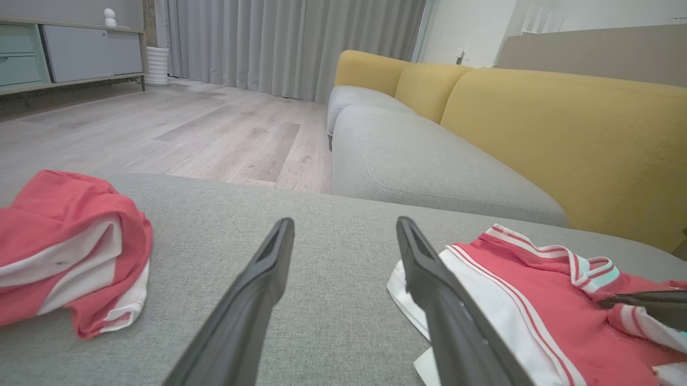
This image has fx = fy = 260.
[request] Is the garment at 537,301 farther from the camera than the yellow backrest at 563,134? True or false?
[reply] false
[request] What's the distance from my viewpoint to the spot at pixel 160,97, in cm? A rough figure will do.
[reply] Depth: 222 cm.
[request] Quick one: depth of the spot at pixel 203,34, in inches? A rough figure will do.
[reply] That's 119 in.
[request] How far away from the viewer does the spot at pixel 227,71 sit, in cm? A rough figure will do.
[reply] Looks like 322 cm.
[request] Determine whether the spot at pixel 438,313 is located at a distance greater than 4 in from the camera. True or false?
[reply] false
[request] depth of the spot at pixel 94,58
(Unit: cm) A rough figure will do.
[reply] It's about 170 cm away.
